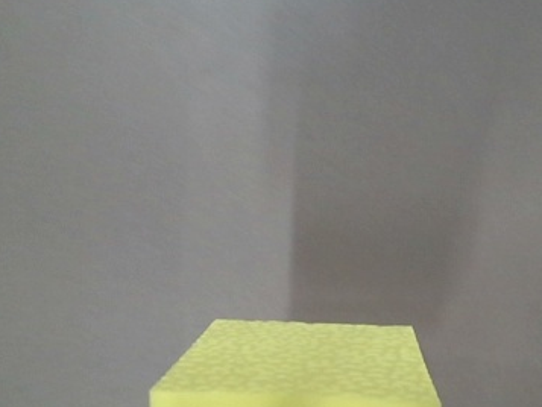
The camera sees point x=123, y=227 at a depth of 252 mm.
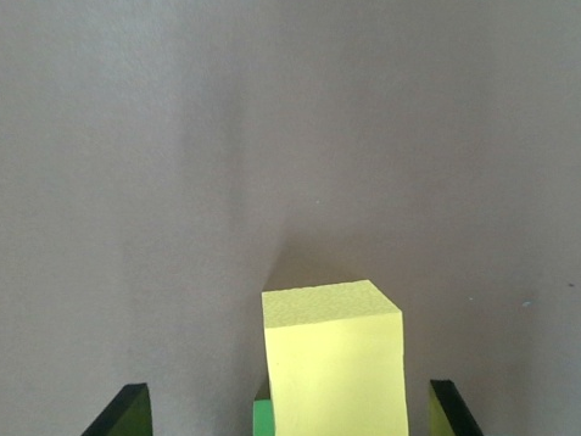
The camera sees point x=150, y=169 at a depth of 245 mm.
